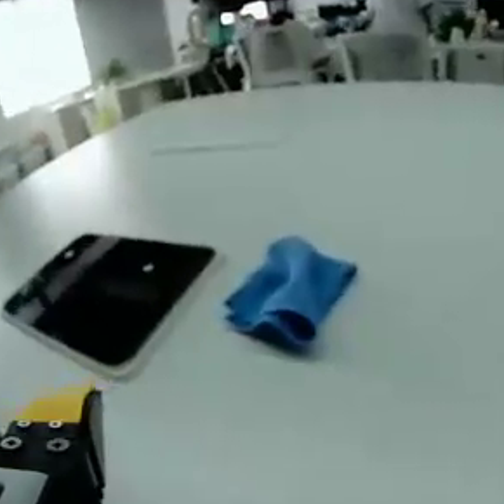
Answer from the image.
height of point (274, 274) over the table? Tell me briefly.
Its height is 1.6cm.

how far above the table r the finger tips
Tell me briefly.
The drop is 7.8cm.

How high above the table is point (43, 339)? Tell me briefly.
It's 0.0cm up.

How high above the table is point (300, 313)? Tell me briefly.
Its height is 3.0cm.

